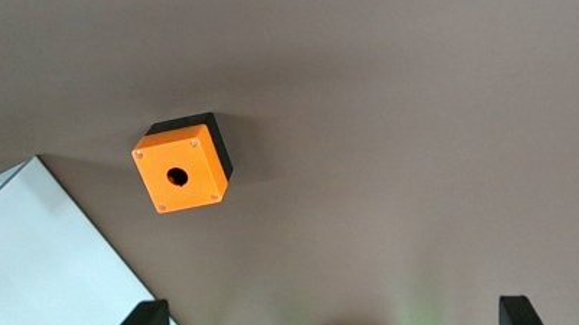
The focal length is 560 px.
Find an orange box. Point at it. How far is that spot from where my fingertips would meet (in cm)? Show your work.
Where the fingertips would meet: at (334, 308), depth ≈ 16.4 cm
Orange box: at (184, 161), depth ≈ 56.2 cm
Forward = object depth - fingertip depth = 56.2 - 16.4 = 39.8 cm
Right of the fingertips ≈ -17.8 cm
Down from the fingertips ≈ -0.3 cm
Total distance = sqrt(forward^2 + right^2 + down^2) = sqrt(39.8^2 + (-17.8)^2 + (-0.3)^2) = 43.6 cm
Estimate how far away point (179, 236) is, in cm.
67.5
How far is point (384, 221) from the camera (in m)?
0.67
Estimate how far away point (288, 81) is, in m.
0.60
